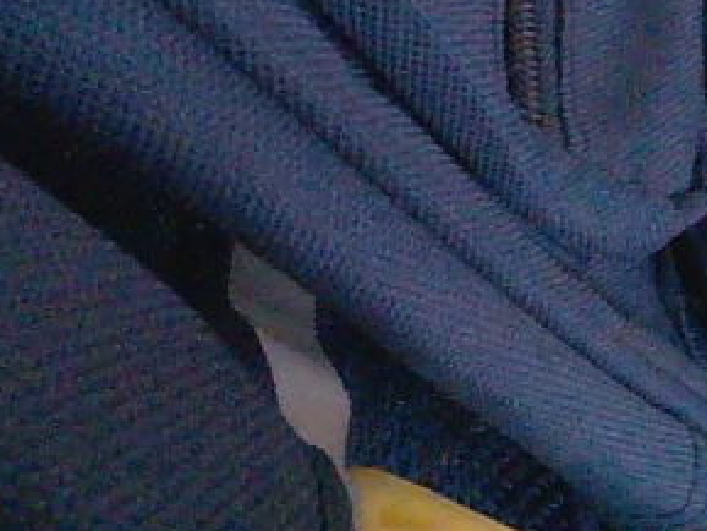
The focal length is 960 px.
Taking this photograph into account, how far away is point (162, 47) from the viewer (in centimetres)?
8.6

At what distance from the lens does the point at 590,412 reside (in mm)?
128

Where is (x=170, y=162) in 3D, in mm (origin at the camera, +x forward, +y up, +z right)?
(88, 10, -17)

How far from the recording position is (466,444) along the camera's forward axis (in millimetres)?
134

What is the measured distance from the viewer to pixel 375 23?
103 mm

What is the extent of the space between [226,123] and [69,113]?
1.6 centimetres

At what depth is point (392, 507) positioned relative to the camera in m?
0.084

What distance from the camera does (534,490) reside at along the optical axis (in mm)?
140

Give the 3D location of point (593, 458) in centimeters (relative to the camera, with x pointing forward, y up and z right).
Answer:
(13.0, -2.5, 3.1)

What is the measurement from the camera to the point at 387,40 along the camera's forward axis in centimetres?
10.4

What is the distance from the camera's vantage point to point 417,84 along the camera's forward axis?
10.9 cm

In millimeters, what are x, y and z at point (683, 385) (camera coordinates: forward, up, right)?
(142, -17, 47)

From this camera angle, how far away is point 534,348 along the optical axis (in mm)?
121
